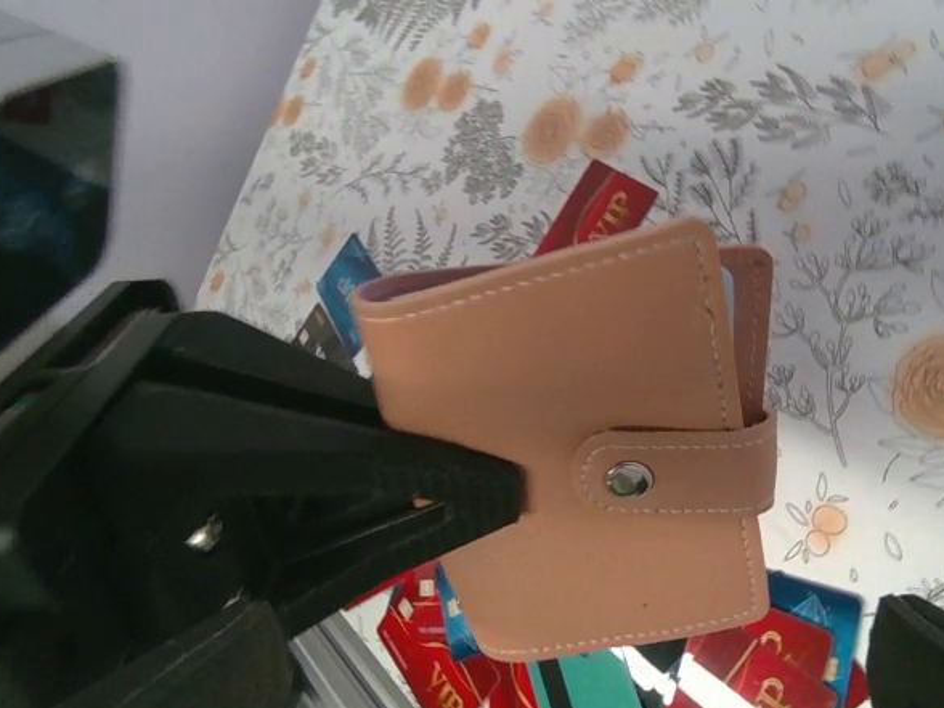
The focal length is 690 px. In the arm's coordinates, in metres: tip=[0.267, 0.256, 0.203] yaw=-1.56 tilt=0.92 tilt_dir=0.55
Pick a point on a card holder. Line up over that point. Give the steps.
Card holder: at (564, 360)
Where the gripper would land: (895, 619)
Error right in the picture ≈ -0.014 m
Error up in the picture ≈ 0.048 m
Picture right, in the arm's axes = (cos(yaw), sin(yaw)) = (cos(-1.56), sin(-1.56)) = (0.011, -1.000)
Picture up, in the arm's axes = (-sin(yaw), cos(yaw)) = (1.000, 0.011)
Move = error right · picture right + error up · picture up = -0.014 · (0.011, -1.000) + 0.048 · (1.000, 0.011) = (0.048, 0.015) m
New position = tip + move = (0.267, 0.256) + (0.048, 0.015) = (0.315, 0.271) m
Length of the move = √(0.048² + 0.015²) = 0.050 m
Lined up to begin with (within 0.02 m)? 0.050 ≥ 0.02, so no
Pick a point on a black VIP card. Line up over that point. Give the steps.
Black VIP card: at (323, 333)
Where the gripper would land: (895, 619)
Error right in the picture ≈ -0.357 m
Error up in the picture ≈ 0.195 m
Picture right, in the arm's axes = (cos(yaw), sin(yaw)) = (cos(-1.56), sin(-1.56)) = (0.011, -1.000)
Picture up, in the arm's axes = (-sin(yaw), cos(yaw)) = (1.000, 0.011)
Move = error right · picture right + error up · picture up = -0.357 · (0.011, -1.000) + 0.195 · (1.000, 0.011) = (0.191, 0.359) m
New position = tip + move = (0.267, 0.256) + (0.191, 0.359) = (0.458, 0.615) m
Length of the move = √(0.191² + 0.359²) = 0.407 m
Lined up to begin with (within 0.02 m)? 0.407 ≥ 0.02, so no
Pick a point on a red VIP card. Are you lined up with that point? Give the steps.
Red VIP card: at (450, 686)
Where the gripper would land: (895, 619)
Error right in the picture ≈ -0.219 m
Error up in the picture ≈ -0.034 m
Picture right, in the arm's axes = (cos(yaw), sin(yaw)) = (cos(-1.56), sin(-1.56)) = (0.011, -1.000)
Picture up, in the arm's axes = (-sin(yaw), cos(yaw)) = (1.000, 0.011)
Move = error right · picture right + error up · picture up = -0.219 · (0.011, -1.000) + (-0.034) · (1.000, 0.011) = (-0.036, 0.219) m
New position = tip + move = (0.267, 0.256) + (-0.036, 0.219) = (0.231, 0.475) m
Length of the move = √((-0.036)² + 0.219²) = 0.222 m
Lined up (within 0.02 m)? 0.222 ≥ 0.02, so no
